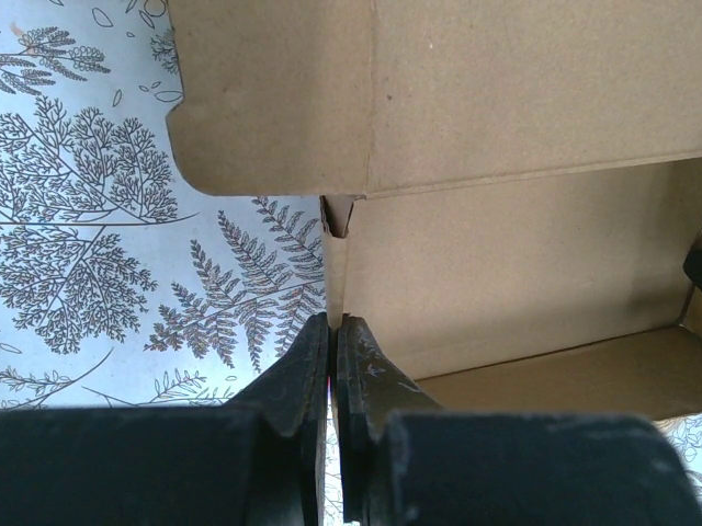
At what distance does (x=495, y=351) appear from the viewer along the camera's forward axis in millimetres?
207

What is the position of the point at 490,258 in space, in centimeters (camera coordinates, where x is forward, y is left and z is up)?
(18.8, -5.6, 0.2)

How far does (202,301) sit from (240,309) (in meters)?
0.018

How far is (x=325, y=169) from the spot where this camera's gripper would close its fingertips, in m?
0.065

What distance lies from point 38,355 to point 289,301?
111mm

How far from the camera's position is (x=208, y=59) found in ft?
0.274

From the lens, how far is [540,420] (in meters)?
0.033

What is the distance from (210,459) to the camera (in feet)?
0.101

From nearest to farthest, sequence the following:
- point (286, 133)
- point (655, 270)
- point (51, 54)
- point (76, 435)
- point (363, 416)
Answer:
1. point (76, 435)
2. point (363, 416)
3. point (286, 133)
4. point (51, 54)
5. point (655, 270)

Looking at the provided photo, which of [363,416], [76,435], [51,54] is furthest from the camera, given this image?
[51,54]

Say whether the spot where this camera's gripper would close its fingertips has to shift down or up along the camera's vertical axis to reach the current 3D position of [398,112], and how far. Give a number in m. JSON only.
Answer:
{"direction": "up", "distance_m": 0.051}

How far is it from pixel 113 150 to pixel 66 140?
19 millimetres

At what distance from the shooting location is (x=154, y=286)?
8.22 inches

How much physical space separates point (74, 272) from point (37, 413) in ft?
0.639

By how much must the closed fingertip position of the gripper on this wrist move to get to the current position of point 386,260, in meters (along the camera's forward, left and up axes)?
(0.030, -0.017, 0.021)

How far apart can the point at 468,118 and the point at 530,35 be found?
20 mm

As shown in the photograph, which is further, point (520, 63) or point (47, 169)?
point (47, 169)

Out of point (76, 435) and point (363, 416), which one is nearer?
point (76, 435)

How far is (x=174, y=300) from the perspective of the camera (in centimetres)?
21.1

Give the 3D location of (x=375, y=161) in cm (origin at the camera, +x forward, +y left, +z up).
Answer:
(10.0, -0.5, 2.1)

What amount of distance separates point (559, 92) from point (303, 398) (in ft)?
0.275

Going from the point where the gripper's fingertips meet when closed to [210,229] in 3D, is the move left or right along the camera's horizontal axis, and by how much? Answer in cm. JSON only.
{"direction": "left", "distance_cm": 6.0}

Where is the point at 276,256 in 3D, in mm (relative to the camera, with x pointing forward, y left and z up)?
(218, 34, 3)

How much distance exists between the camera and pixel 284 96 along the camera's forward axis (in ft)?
0.292

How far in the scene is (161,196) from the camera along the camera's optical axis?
0.671 ft

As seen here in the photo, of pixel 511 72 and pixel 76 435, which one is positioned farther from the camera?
pixel 511 72

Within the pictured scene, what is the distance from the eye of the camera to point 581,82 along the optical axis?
10.3cm
